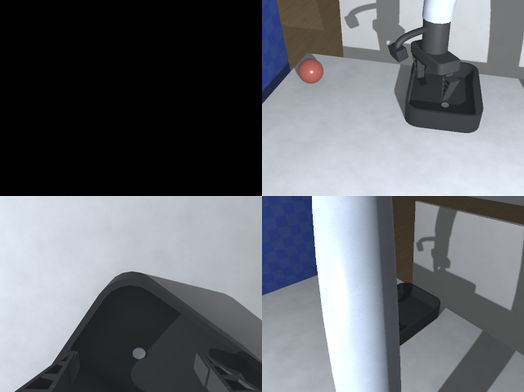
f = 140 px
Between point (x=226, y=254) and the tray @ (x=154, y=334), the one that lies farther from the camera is the tray @ (x=154, y=334).
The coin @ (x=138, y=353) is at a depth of 20 cm.
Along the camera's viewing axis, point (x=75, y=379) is 19 cm out.
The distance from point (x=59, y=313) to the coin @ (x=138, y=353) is 12 cm.
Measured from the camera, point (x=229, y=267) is 17 cm away.
